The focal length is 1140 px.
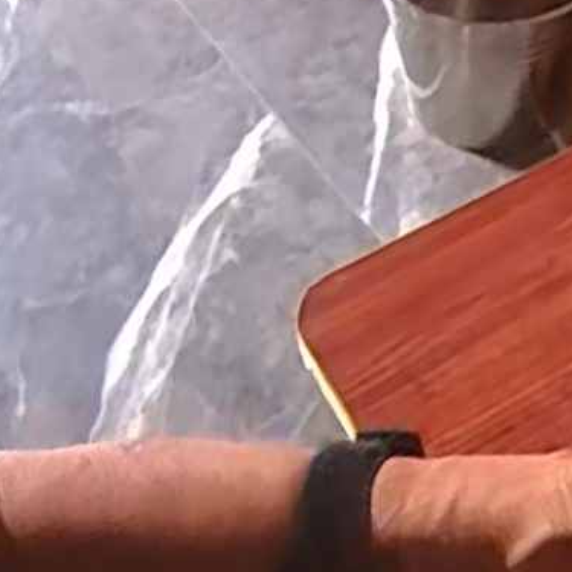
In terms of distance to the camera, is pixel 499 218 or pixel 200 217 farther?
pixel 200 217

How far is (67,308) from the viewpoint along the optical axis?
119.7cm

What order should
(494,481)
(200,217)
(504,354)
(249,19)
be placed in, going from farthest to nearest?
(249,19), (200,217), (504,354), (494,481)

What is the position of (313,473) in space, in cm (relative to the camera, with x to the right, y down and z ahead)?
(0.9, 5.5, 34.4)

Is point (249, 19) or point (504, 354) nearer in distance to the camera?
point (504, 354)

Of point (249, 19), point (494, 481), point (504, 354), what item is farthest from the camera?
point (249, 19)

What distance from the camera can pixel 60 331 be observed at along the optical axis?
1.184 metres

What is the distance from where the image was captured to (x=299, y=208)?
1239 millimetres

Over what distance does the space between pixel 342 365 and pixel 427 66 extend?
0.701 m

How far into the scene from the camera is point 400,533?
0.325m

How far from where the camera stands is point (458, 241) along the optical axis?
0.605 meters

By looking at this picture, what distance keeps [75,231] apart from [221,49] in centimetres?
32.2

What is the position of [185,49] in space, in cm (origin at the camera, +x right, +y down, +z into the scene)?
(-12.7, -30.0, 143.3)

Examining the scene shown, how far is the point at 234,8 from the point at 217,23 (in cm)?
3.4

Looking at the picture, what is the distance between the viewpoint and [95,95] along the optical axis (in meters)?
1.396

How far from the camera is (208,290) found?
1.178 m

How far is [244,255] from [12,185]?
30.1cm

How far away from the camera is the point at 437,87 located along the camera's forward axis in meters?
1.237

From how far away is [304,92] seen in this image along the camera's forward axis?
4.313 ft

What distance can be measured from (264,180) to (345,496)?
95.4 centimetres

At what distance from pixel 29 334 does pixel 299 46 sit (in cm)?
46.5

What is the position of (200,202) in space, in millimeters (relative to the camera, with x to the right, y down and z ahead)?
(-93, -94, 1266)
